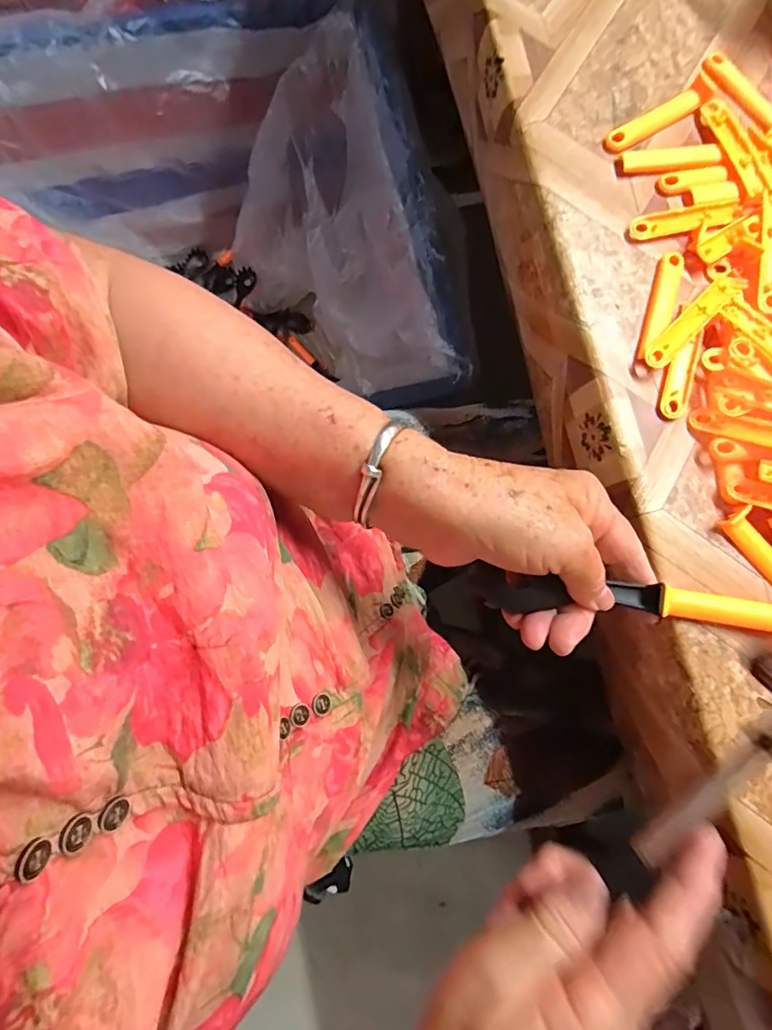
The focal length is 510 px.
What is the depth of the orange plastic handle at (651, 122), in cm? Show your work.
Edges: (603, 149), (699, 97)
Actual size ≈ 7.1 cm
Apparent size = √((699 - 603)² + (149 - 97)²) = 109 px
Distance = focal length · actual size / apparent size = 510 · 7.1 / 109 = 33.2 cm
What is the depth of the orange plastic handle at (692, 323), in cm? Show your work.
Edges: (646, 365), (735, 278)
Actual size ≈ 7.4 cm
Apparent size = √((735 - 646)² + (365 - 278)²) = 124 px
Distance = focal length · actual size / apparent size = 510 · 7.4 / 124 = 30.4 cm
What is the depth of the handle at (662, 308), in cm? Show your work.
Edges: (671, 252), (644, 364)
Actual size ≈ 6.9 cm
Apparent size = √((671 - 644)² + (364 - 252)²) = 115 px
Distance = focal length · actual size / apparent size = 510 · 6.9 / 115 = 30.6 cm
